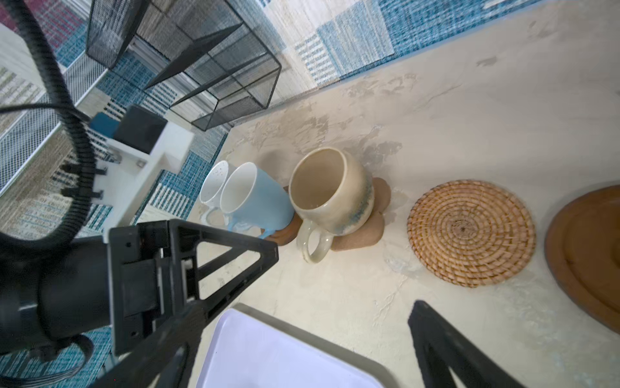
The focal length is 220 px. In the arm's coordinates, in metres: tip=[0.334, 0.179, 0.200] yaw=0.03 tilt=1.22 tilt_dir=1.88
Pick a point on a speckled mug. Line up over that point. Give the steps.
Speckled mug: at (341, 216)
Where the gripper would land: (416, 346)
Error right in the picture ≈ -0.027 m
Error up in the picture ≈ 0.111 m
Picture right, in the arm's axes = (cos(yaw), sin(yaw)) = (cos(0.03), sin(0.03)) = (1.000, 0.030)
Picture up, in the arm's axes = (-sin(yaw), cos(yaw)) = (-0.030, 1.000)
Move = error right × picture right + error up × picture up = -0.027 × (1.000, 0.030) + 0.111 × (-0.030, 1.000) = (-0.030, 0.110) m
Target = tip + move = (0.334, 0.179) + (-0.030, 0.110) = (0.304, 0.289) m
Distance to move = √((-0.030)² + 0.110²) = 0.114 m
Lined up to begin with (within 0.02 m)? 0.114 ≥ 0.02, so no
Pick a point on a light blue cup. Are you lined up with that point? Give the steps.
Light blue cup: at (255, 201)
Where the gripper would land: (416, 346)
Error right in the picture ≈ -0.147 m
Error up in the picture ≈ 0.166 m
Picture right, in the arm's axes = (cos(yaw), sin(yaw)) = (cos(0.03), sin(0.03)) = (1.000, 0.030)
Picture up, in the arm's axes = (-sin(yaw), cos(yaw)) = (-0.030, 1.000)
Move = error right × picture right + error up × picture up = -0.147 × (1.000, 0.030) + 0.166 × (-0.030, 1.000) = (-0.152, 0.162) m
Target = tip + move = (0.334, 0.179) + (-0.152, 0.162) = (0.182, 0.341) m
Distance to move = √((-0.152)² + 0.162²) = 0.222 m
Lined up (within 0.02 m)? 0.222 ≥ 0.02, so no
